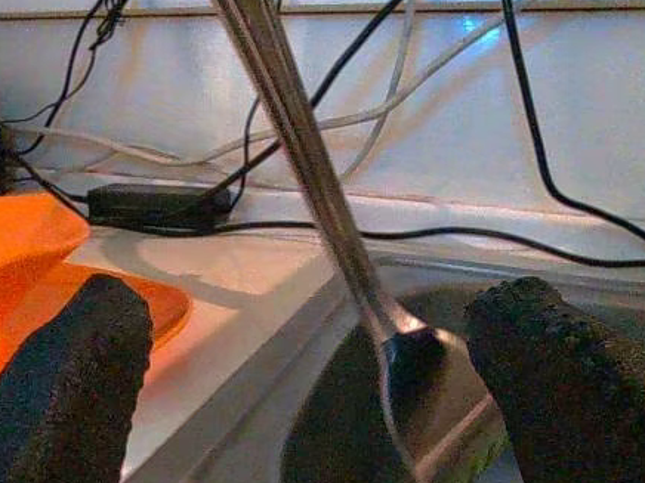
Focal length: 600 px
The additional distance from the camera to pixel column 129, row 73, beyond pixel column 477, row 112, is 0.089 m.
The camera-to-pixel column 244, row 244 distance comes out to 0.523 m.
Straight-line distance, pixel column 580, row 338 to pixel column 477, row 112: 0.466 m.
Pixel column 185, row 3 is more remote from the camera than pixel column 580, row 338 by 0.474 m.
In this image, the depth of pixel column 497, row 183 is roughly 0.532 m.
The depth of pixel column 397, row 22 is 0.511 m.
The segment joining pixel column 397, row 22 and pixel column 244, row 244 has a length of 0.230 m.
